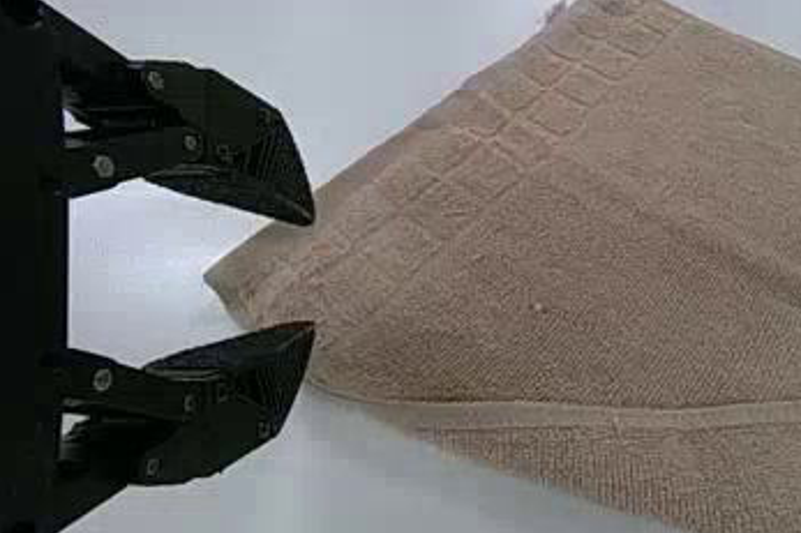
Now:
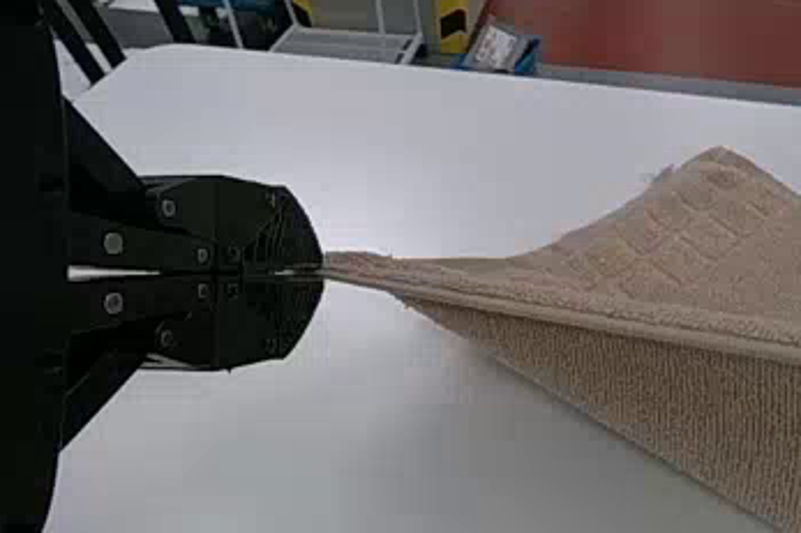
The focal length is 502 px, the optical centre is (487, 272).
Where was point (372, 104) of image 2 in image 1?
out of view
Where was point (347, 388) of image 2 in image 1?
out of view
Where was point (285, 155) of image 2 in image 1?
out of view
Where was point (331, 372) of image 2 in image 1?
out of view
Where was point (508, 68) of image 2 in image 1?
out of view
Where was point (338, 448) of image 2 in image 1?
out of view
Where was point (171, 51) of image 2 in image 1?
out of view
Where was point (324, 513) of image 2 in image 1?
out of view
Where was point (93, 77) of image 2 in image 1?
out of view
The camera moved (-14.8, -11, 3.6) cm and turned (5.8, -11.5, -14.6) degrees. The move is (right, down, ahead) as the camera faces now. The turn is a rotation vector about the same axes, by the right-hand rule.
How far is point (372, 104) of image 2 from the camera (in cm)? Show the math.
Match in image 1: out of view, so can't triangulate
Estimated depth ≈ 41.1 cm
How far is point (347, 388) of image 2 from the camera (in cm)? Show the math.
Match in image 1: out of view, so can't triangulate
Estimated depth ≈ 26.1 cm
